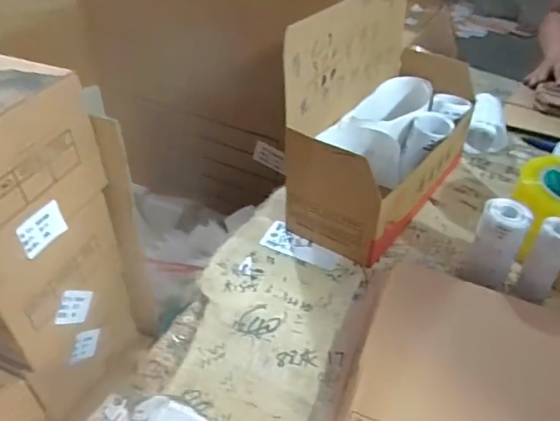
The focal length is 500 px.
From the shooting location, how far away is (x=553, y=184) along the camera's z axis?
2.106 ft

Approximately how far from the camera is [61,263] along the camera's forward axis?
423 mm

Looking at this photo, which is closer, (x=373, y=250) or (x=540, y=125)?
(x=373, y=250)

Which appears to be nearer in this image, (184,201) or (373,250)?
(373,250)

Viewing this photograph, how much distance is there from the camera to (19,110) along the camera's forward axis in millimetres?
346

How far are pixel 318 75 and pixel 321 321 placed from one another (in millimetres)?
285

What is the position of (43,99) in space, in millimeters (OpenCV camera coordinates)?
(-170, -80, 363)

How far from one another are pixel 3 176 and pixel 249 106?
3.285 ft

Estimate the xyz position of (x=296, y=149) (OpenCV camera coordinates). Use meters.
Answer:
(0.020, -0.072, 0.583)

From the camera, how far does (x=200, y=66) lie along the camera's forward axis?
4.151 feet

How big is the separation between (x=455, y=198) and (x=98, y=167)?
0.515 m

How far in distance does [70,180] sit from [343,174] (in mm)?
284

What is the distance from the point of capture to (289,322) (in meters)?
0.548

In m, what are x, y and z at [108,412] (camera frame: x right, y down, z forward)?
(-0.156, 0.184, 0.455)

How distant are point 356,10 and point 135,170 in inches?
33.77

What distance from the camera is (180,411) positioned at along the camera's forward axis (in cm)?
46.2

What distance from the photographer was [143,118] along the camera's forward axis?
127.9 centimetres

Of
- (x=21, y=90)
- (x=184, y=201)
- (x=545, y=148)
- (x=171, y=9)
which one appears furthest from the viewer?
(x=171, y=9)

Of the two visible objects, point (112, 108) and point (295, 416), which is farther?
point (112, 108)

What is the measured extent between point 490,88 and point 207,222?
2.242 feet

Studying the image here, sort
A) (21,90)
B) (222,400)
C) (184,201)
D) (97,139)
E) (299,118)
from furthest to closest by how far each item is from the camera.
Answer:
(184,201), (299,118), (222,400), (97,139), (21,90)

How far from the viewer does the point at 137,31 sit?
1.198 meters

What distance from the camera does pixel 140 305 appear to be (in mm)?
584
